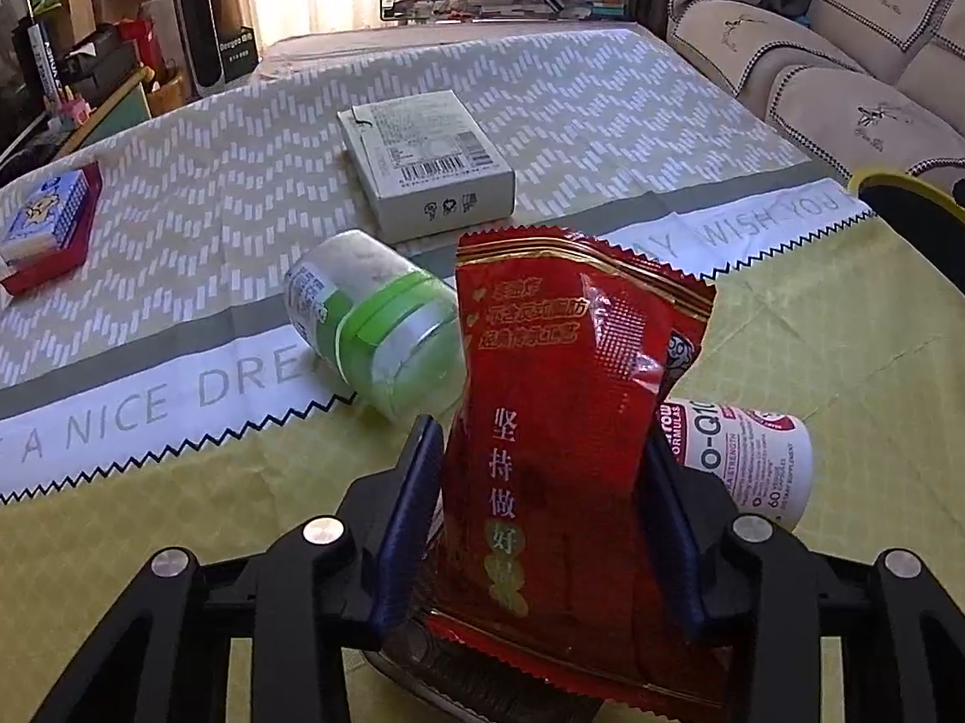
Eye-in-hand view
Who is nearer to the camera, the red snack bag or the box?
red snack bag
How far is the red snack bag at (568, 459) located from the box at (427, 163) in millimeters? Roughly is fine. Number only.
206
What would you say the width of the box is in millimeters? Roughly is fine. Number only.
76
